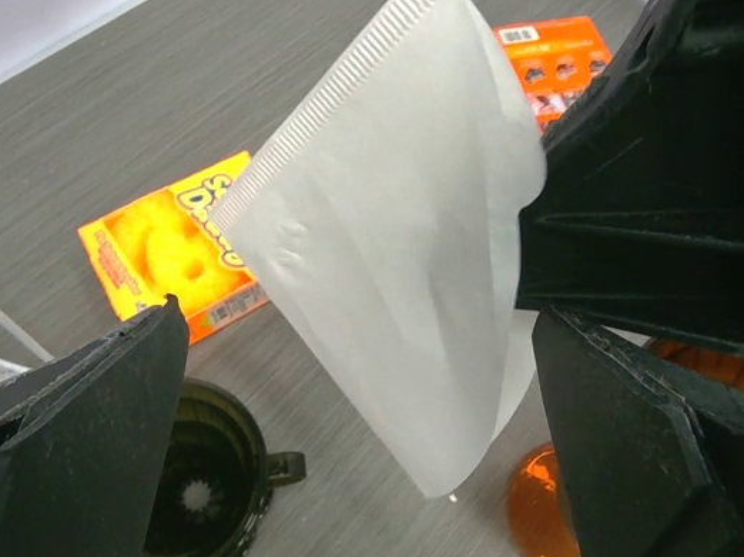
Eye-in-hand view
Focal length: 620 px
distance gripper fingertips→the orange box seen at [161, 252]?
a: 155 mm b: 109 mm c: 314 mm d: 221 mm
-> c: 314 mm
